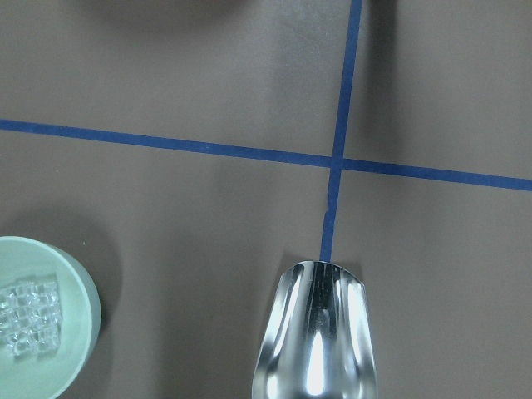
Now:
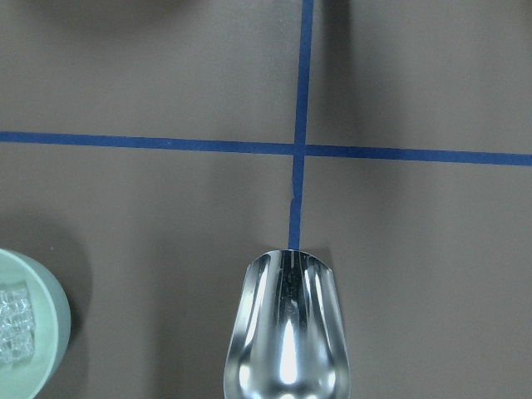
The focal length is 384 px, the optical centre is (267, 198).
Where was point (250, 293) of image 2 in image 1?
[282, 301]
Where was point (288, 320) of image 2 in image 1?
[317, 331]
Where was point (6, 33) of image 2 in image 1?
[52, 27]
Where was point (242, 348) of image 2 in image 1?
[271, 357]
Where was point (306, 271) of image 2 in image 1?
[337, 284]
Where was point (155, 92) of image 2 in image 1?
[196, 96]
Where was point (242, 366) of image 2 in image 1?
[270, 375]
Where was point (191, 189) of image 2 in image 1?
[227, 194]
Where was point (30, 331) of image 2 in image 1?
[57, 324]
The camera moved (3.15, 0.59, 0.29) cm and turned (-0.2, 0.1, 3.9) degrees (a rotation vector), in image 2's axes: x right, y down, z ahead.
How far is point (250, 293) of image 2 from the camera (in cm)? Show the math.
Same point in image 1: (282, 301)
Lens distortion: small
Corrected for the turn = (282, 301) rotated by (0.2, -0.1, -3.9) degrees = (288, 298)
Shift in x = 288 - 250 = 38 px
Pixels from centre = 288 - 267 = 21 px
Depth = (focal length * move right - pixels from centre * move ahead) / shift = (384 * 3.15 - 21 * 0.29) / 38 = (1209.6 - 6.09) / 38 = 1203.51 / 38 = 31.7 cm
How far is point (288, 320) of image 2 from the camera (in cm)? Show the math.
Same point in image 1: (317, 331)
Lens distortion: small
Corrected for the turn = (317, 331) rotated by (0.2, -0.1, -3.9) degrees = (325, 326)
Shift in x = 325 - 288 = 37 px
Pixels from centre = 325 - 267 = 58 px
Depth = (focal length * move right - pixels from centre * move ahead) / shift = (384 * 3.15 - 58 * 0.29) / 37 = (1209.6 - 16.82) / 37 = 1192.78 / 37 = 32.2 cm
